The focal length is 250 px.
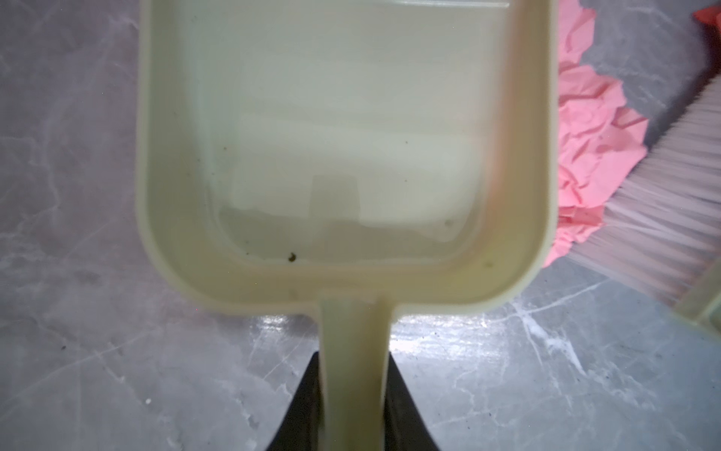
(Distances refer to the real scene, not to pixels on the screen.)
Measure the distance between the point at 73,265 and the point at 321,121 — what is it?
0.13 metres

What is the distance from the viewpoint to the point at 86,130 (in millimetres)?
112

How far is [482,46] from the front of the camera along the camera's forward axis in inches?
3.66

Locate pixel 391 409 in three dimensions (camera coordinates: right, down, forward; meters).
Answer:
(0.011, 0.050, 0.071)

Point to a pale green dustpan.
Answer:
[156,156]

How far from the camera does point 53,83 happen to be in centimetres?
10.9

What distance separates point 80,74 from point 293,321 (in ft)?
0.46

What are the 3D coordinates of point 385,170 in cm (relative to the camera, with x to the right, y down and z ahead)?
(1.3, -1.8, 9.4)

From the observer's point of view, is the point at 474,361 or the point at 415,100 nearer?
the point at 415,100

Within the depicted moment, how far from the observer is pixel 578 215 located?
0.11 metres

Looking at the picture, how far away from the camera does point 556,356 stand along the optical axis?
13.9 cm

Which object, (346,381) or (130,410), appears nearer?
(346,381)

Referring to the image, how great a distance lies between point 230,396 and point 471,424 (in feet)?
0.43

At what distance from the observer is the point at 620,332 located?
13.9cm

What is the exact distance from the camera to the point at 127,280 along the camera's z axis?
0.12 m

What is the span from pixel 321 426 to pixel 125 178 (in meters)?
0.13

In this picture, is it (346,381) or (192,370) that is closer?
(346,381)

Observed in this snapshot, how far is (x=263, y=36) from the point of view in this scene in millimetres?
90
